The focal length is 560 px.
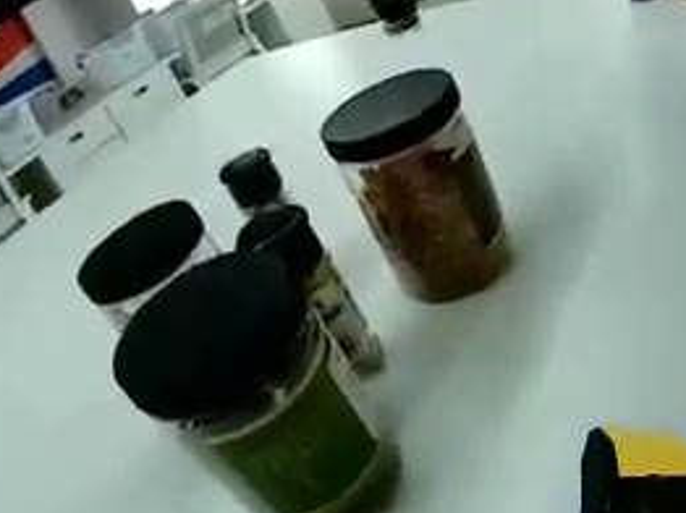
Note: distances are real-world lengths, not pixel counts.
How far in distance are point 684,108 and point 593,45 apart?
0.634 ft

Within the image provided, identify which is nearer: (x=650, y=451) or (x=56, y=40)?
(x=650, y=451)

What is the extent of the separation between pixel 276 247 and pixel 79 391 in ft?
0.94

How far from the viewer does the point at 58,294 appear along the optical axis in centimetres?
63.9

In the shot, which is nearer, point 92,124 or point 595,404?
point 595,404

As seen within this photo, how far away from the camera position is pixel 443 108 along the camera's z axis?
0.932 ft

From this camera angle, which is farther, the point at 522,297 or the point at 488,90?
the point at 488,90

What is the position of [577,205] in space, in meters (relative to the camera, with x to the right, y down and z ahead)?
(0.162, -0.030, 0.356)

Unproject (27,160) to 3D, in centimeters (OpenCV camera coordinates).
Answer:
(-138.1, -39.0, 212.3)

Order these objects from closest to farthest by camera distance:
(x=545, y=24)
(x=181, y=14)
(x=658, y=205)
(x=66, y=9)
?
(x=658, y=205) < (x=545, y=24) < (x=181, y=14) < (x=66, y=9)

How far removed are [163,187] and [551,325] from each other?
65.7cm

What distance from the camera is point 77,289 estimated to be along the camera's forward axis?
62.8 centimetres

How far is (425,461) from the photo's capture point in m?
0.26

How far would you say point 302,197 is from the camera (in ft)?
1.83

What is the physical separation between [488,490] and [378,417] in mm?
83

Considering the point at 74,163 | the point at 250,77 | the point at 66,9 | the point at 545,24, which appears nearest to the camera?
the point at 545,24

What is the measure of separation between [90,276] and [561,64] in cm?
49.7

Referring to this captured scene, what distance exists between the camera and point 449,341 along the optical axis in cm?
32.0

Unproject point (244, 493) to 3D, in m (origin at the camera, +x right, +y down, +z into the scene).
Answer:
(-0.040, 0.105, 0.224)

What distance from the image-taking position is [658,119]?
38.1cm

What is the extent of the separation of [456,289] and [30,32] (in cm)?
677.5

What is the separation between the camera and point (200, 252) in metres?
0.30

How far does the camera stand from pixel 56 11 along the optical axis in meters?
5.33
